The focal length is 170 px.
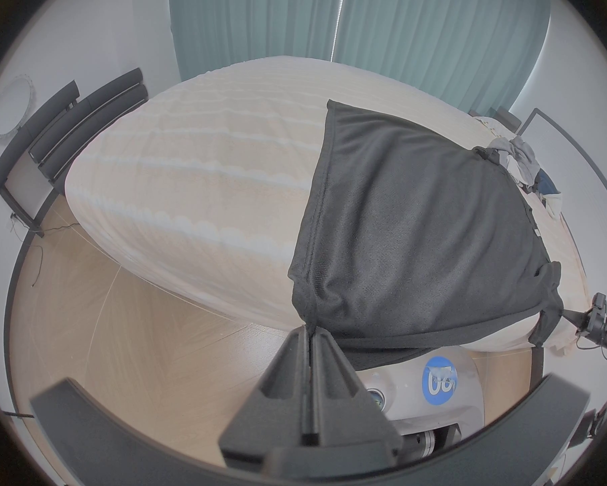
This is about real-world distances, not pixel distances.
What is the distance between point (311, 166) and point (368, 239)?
0.349ft

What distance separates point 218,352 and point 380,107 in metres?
0.787

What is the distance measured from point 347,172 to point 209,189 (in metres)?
0.149

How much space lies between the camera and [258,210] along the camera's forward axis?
0.510 ft

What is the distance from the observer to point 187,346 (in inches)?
16.27

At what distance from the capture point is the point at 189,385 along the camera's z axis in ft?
1.183

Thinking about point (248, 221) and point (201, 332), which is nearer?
point (248, 221)

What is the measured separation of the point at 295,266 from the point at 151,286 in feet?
2.083

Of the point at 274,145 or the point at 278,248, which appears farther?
the point at 274,145

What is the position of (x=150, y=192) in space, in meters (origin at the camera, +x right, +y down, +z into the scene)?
(-0.176, -0.057, 0.157)

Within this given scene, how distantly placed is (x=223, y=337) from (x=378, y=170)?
54.9 centimetres

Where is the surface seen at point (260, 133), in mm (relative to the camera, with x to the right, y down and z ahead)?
(-61, -155, 218)

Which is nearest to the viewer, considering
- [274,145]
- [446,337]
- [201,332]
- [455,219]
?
[446,337]

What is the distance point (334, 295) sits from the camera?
12.6cm

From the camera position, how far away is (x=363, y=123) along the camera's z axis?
23.8 centimetres

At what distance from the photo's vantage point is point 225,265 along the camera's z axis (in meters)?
0.151

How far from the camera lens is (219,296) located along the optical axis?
222mm

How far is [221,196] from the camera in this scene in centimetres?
15.9

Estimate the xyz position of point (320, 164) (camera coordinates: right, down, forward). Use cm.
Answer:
(2.0, -9.1, 18.9)

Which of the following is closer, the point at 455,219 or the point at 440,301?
the point at 440,301

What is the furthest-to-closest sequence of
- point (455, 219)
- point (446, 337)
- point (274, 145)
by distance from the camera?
point (274, 145) > point (455, 219) > point (446, 337)

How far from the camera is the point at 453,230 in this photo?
5.96 inches

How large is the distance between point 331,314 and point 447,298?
0.355ft
